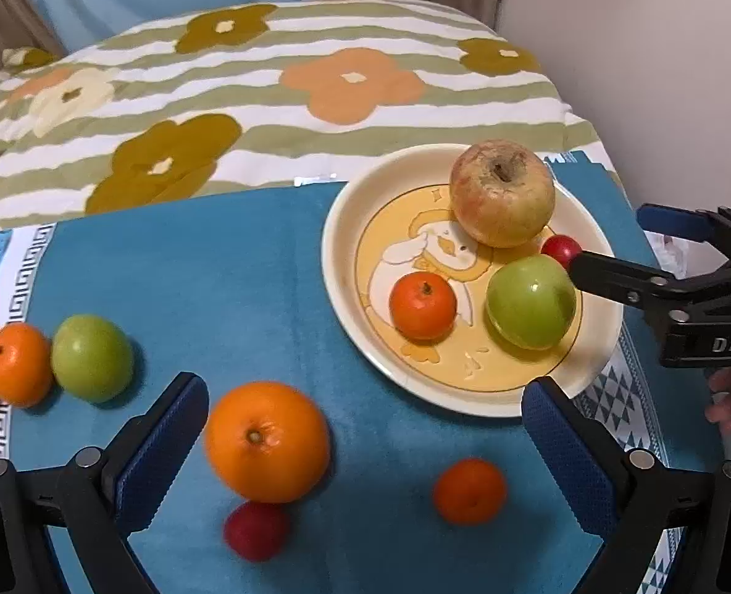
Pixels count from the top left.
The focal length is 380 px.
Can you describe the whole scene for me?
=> Several round fruits in orange, green and red sit on a blue cloth, some of them in a cream dish with a cartoon bird on it. Behind the cloth is a bedspread with green and white stripes and large flowers. Black gripper jaws with dark blue pads reach in from the edges.
what is distance of the lone mandarin located at column 470, row 491 to the camera
=> It's about 6.2 inches away.
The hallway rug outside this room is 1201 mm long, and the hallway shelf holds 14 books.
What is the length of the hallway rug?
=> 1201 mm
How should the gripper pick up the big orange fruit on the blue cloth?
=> Gently, by its sides, without squeezing hard.
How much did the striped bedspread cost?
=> I can't tell its price from the photo.
